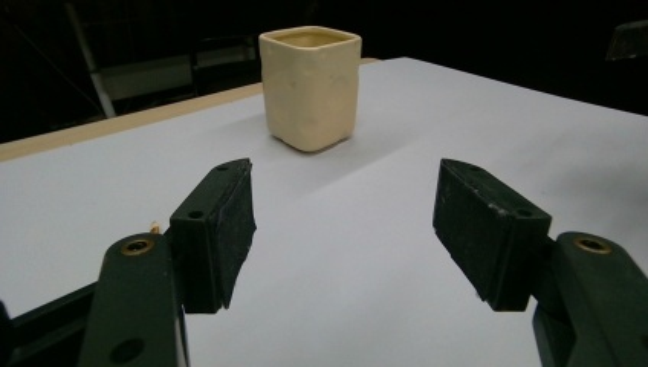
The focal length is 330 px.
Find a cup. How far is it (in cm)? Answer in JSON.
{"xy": [309, 54], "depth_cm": 29.0}
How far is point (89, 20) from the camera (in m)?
1.430
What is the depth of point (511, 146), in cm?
37.9
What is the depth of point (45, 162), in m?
0.337
